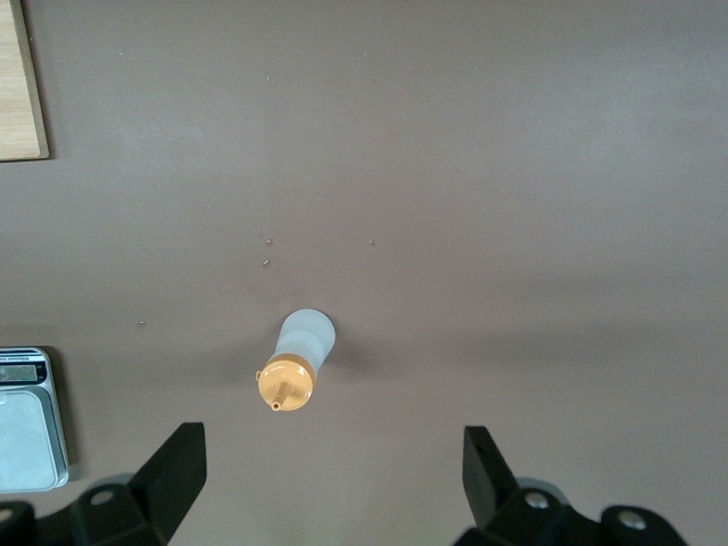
Kindly provide the distance between pixel (x=547, y=79) and the orange-capped bottle at (x=294, y=366). Answer in a sentence. -> A straight line from pixel (x=547, y=79) to the orange-capped bottle at (x=294, y=366) would be 43.9 centimeters long.
Give me the range from the camera to the orange-capped bottle at (x=294, y=366). Answer in a sentence. -> The range from the camera to the orange-capped bottle at (x=294, y=366) is 40.9 centimeters.
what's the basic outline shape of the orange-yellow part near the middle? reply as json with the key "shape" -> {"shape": "round"}
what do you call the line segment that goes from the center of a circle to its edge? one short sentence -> it's called a radius.
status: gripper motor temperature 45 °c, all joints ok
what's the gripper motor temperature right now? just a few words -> 45 °c
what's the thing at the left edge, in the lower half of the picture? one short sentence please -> it looks like a small digital scale.
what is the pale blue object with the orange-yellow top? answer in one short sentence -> it looks like a small squeeze bottle.
